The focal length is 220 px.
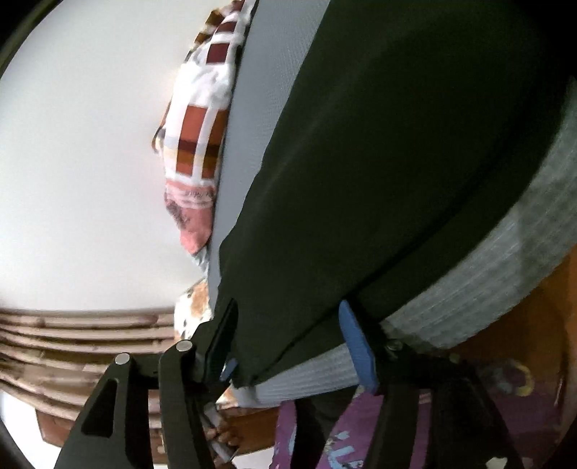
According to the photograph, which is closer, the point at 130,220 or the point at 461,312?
the point at 461,312

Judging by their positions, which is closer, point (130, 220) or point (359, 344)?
point (359, 344)

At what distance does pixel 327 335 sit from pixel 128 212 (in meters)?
0.84

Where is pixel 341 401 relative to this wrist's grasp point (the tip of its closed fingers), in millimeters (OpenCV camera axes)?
(41, 86, 11)

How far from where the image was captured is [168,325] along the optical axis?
116.7 centimetres

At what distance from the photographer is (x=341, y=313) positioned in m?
0.12

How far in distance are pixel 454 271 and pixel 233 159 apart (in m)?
0.39

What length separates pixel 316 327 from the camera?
0.16 metres

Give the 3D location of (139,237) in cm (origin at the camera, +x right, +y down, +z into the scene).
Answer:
(-61.5, -3.6, 77.2)

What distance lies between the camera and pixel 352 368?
12.4 centimetres

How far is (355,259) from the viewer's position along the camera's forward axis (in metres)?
0.11

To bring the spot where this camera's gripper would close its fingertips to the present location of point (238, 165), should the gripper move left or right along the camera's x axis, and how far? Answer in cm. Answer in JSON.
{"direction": "left", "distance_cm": 8.0}

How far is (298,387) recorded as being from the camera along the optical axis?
193 millimetres

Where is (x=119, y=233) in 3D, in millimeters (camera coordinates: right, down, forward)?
(-687, -52, 716)

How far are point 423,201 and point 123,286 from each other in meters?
1.30

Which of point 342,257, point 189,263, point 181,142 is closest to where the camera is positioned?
point 342,257

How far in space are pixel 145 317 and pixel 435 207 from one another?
149.4 cm

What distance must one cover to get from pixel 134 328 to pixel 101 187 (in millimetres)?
925

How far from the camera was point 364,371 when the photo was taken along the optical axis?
0.242 feet

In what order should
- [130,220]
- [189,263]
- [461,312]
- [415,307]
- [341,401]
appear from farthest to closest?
[189,263]
[130,220]
[341,401]
[415,307]
[461,312]

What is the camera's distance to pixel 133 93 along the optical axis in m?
0.39

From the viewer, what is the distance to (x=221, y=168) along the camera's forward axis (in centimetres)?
49.4

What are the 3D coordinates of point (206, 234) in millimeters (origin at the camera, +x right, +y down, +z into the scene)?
(-253, -36, 663)

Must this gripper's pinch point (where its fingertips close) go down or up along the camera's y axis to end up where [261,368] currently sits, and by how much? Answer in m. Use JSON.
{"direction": "down", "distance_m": 0.124}

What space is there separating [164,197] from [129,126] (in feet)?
0.97

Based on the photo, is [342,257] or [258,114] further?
[258,114]

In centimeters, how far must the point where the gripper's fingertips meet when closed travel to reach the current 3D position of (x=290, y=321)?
5.6
